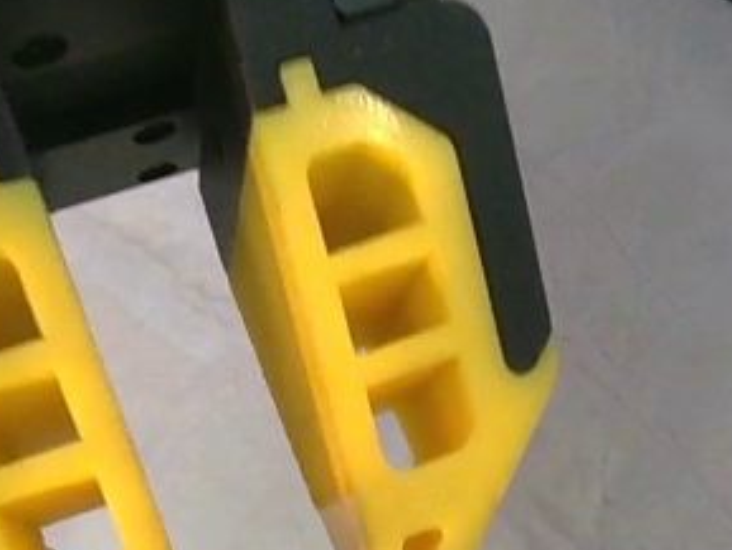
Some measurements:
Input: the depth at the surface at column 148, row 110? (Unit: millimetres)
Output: 134 millimetres
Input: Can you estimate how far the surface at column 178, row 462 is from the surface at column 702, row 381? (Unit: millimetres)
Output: 151 millimetres
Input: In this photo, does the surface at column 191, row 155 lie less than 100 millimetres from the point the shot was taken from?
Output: nope
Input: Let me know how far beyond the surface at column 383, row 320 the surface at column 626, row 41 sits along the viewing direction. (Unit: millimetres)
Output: 243 millimetres
